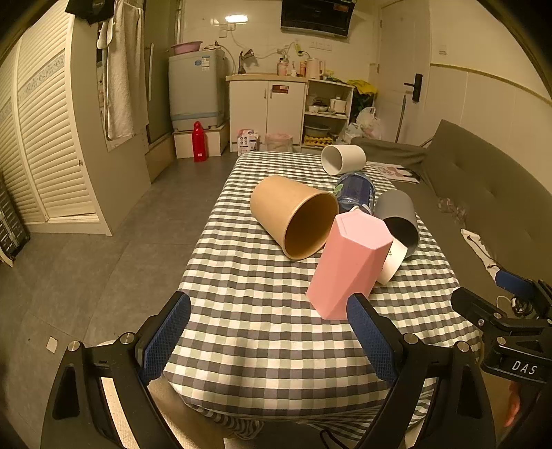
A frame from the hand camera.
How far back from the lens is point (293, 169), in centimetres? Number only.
48.3

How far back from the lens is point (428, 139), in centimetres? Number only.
109.3

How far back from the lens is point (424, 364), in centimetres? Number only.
4.9

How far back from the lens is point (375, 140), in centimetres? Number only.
110.3

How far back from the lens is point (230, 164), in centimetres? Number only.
179.2

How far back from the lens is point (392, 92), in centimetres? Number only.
140.4

